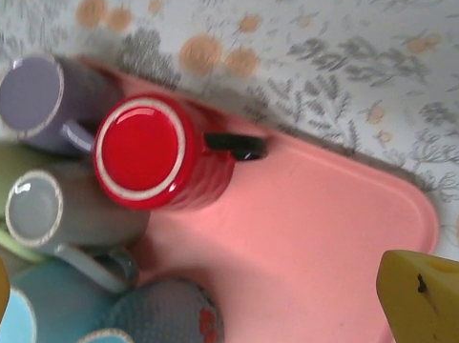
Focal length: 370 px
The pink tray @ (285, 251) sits 28.8 centimetres from the camera.
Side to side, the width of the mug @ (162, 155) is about 11.1 centimetres.
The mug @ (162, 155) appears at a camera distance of 25.0 centimetres.
